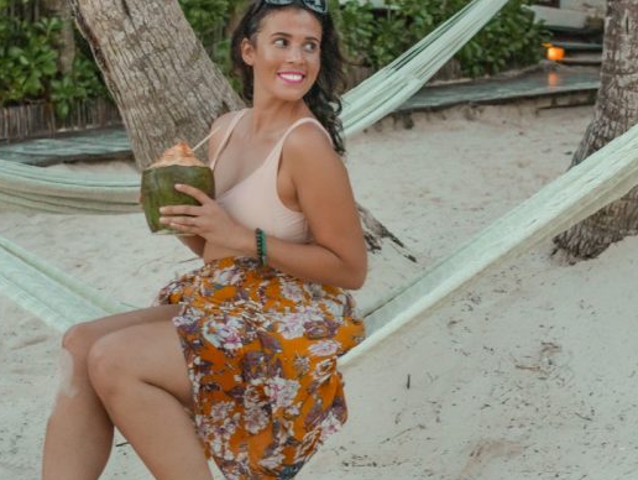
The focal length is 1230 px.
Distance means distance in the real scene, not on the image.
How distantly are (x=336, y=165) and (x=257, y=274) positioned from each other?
212mm

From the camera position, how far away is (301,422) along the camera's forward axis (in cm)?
188

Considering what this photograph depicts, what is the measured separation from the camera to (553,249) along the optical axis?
3027 millimetres

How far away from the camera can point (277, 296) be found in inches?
75.3

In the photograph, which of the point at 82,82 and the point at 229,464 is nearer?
the point at 229,464

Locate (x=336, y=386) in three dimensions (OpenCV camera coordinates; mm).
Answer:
(28, 230, 1926)

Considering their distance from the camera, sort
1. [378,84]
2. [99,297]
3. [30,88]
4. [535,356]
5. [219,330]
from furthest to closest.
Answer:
[30,88] → [378,84] → [535,356] → [99,297] → [219,330]

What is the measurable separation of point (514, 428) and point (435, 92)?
4046 millimetres

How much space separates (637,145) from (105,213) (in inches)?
52.5

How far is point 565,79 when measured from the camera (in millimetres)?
6971

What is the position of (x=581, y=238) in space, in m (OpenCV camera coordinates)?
(0.63, 0.00, 2.92)

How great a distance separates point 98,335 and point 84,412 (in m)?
0.12

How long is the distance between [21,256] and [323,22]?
74 cm

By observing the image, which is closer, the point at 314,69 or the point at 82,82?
the point at 314,69

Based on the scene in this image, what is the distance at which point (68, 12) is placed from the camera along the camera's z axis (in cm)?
551

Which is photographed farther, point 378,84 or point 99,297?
point 378,84

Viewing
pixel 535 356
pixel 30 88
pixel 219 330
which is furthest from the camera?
pixel 30 88

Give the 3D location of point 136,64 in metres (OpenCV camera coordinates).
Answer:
(-0.43, -0.41, 2.94)

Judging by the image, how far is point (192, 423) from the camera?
1.88 m

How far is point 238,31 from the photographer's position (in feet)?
6.83

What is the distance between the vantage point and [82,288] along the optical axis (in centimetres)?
230

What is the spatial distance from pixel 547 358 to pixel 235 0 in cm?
394

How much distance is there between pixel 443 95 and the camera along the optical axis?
625cm
